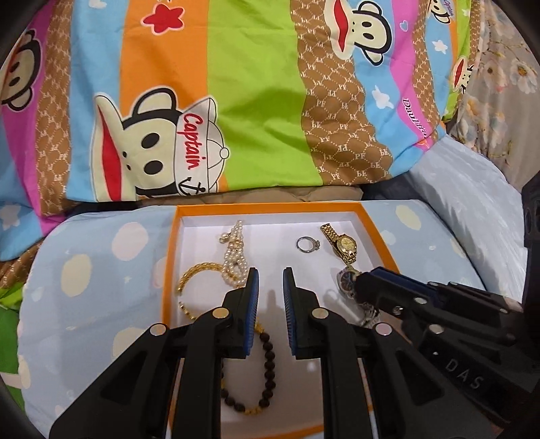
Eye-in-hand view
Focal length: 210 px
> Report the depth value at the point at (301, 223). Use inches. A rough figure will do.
9 in
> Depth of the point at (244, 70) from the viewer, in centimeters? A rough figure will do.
25 cm
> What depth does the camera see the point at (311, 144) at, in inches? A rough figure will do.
12 in
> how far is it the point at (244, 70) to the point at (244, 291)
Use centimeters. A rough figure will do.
30 cm
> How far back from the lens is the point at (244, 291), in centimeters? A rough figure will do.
10 cm
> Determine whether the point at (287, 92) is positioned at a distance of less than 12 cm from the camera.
nope
